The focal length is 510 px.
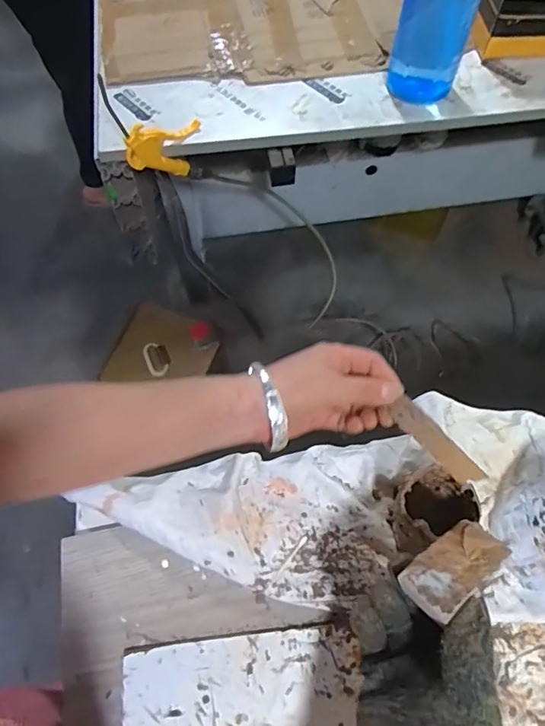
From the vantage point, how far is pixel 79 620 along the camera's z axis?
437 mm

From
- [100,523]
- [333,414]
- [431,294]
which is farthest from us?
[431,294]

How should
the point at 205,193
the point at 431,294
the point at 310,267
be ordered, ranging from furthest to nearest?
1. the point at 310,267
2. the point at 431,294
3. the point at 205,193

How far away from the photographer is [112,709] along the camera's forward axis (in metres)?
0.406

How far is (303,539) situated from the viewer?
0.467 metres

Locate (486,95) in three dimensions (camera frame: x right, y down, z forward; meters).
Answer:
(0.345, -0.433, 0.824)

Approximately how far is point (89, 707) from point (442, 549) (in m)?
0.308

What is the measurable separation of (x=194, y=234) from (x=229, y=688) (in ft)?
3.987

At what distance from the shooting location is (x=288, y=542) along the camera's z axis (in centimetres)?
46.5

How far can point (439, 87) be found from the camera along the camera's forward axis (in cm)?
79.7

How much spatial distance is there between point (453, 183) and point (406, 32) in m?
0.676

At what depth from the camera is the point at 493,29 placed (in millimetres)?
809

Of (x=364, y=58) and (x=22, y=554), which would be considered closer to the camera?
(x=364, y=58)

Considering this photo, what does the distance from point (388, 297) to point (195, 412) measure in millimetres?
1465

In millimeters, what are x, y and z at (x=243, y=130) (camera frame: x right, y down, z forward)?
(-45, -361, 790)

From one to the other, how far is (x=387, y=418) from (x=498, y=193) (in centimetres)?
130.0

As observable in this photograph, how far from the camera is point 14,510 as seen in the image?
135.1cm

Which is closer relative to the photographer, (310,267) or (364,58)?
(364,58)

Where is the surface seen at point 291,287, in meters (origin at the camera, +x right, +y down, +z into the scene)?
(0.074, -0.290, 1.949)

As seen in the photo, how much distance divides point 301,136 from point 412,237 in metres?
1.069

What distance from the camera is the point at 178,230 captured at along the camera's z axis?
1055 mm

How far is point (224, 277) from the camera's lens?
1.923m

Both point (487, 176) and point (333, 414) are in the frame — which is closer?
point (333, 414)
